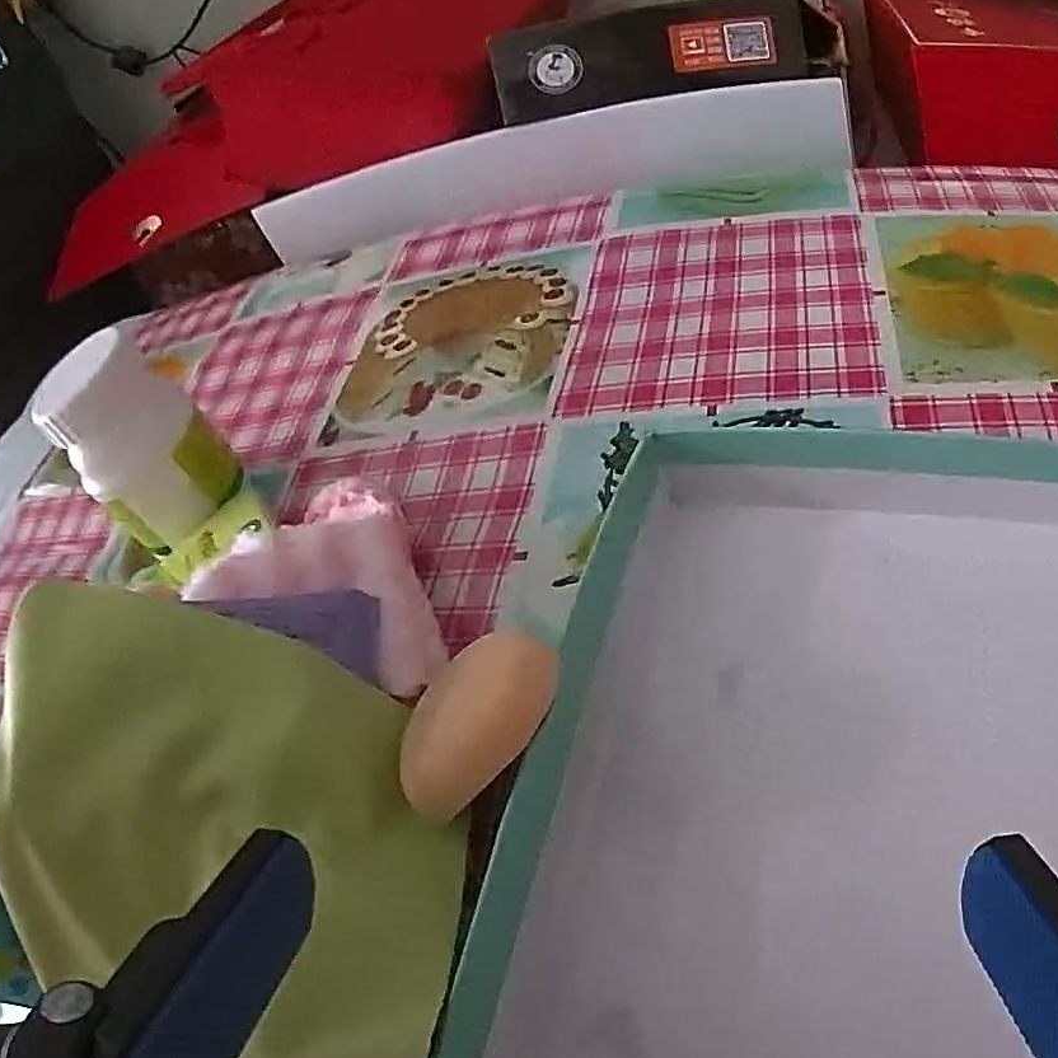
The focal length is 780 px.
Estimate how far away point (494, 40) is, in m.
0.355
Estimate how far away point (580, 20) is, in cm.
34.6
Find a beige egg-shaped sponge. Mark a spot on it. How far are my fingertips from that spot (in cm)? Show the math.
Where the fingertips would meet: pixel (637, 824), depth ≈ 12.9 cm
Beige egg-shaped sponge: pixel (486, 707), depth ≈ 17.1 cm
Ahead = object depth - fingertip depth = 17.1 - 12.9 = 4.2 cm
Right of the fingertips ≈ -3.3 cm
Down from the fingertips ≈ -1.5 cm
Total distance = √(ahead² + right² + down²) = √(4.2² + (-3.3)² + (-1.5)²) = 5.5 cm
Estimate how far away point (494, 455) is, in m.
0.284
